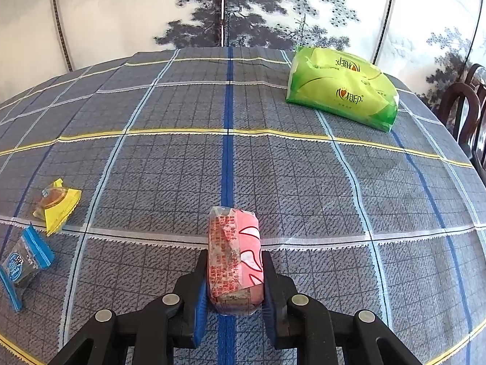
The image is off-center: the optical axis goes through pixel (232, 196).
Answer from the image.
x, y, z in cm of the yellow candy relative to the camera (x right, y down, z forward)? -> (-12.9, 0.3, 12.4)
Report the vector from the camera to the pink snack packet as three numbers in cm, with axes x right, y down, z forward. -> (0.1, 2.5, 9.9)
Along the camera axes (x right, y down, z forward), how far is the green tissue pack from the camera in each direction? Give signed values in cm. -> (11.5, -11.2, 20.0)
